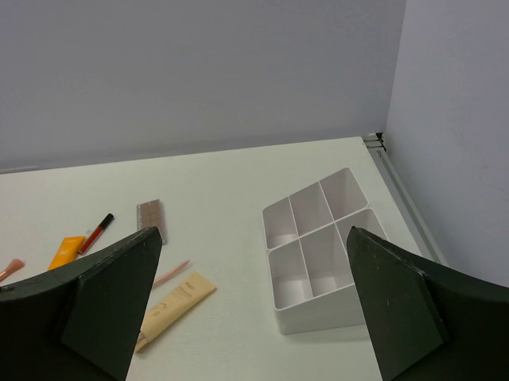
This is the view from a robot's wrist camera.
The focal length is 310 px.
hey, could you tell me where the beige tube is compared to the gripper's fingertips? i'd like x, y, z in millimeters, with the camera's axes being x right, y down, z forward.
(-116, 150, 314)
